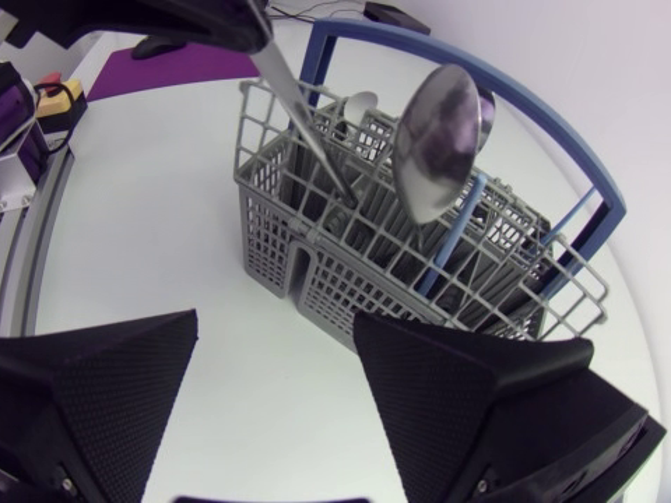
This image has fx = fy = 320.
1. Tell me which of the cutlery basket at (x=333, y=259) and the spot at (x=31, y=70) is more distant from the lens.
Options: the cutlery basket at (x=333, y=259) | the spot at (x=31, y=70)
the spot at (x=31, y=70)
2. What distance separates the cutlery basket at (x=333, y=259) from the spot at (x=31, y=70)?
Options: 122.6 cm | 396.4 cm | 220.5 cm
220.5 cm
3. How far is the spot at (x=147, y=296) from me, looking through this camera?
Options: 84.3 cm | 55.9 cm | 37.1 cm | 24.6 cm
24.6 cm
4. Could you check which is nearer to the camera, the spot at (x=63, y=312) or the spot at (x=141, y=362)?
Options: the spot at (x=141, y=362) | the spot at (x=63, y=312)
the spot at (x=141, y=362)
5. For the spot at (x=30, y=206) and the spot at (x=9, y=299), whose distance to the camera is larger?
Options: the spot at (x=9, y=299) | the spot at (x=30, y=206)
the spot at (x=30, y=206)
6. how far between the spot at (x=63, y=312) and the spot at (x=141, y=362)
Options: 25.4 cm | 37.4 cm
25.4 cm
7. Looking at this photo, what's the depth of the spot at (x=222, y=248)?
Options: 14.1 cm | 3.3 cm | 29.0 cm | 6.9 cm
29.0 cm
